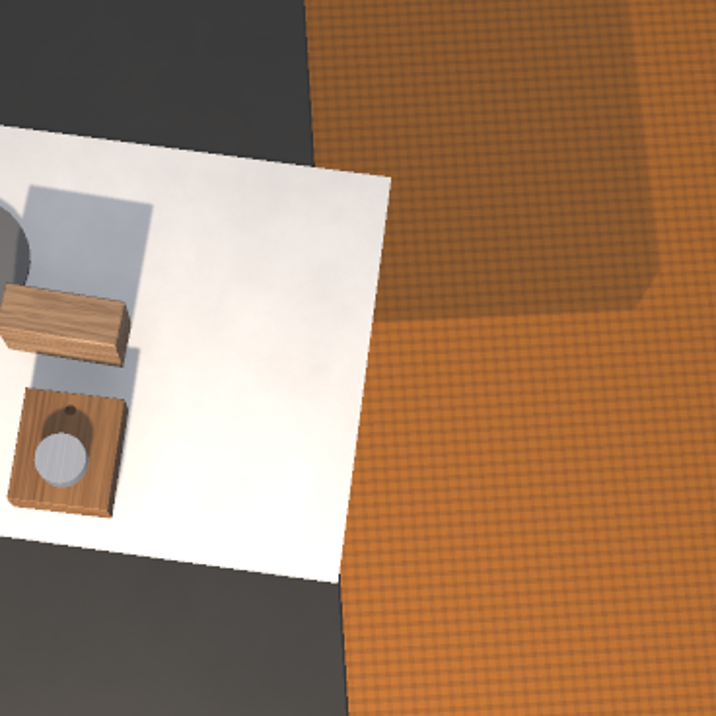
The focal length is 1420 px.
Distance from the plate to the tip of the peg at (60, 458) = 14 millimetres
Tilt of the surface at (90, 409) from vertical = 90°
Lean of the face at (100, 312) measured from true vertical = 90°
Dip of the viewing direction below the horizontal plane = 73°
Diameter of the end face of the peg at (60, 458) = 35 millimetres
